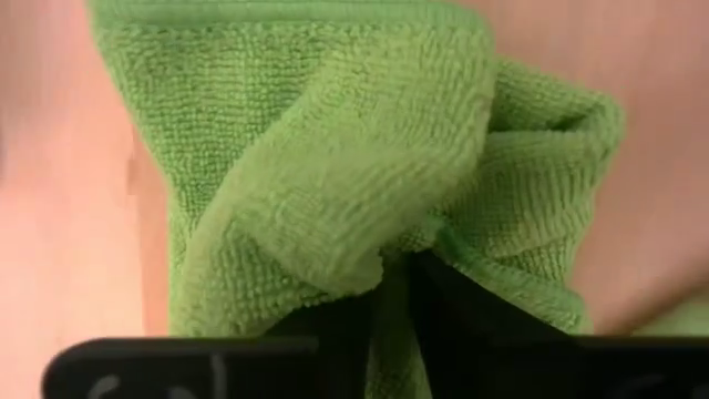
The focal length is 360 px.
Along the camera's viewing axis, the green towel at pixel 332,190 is 77 millimetres out.
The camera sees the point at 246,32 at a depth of 92 millimetres.
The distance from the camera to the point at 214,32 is 92 millimetres.
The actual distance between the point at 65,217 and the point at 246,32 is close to 94 millimetres.
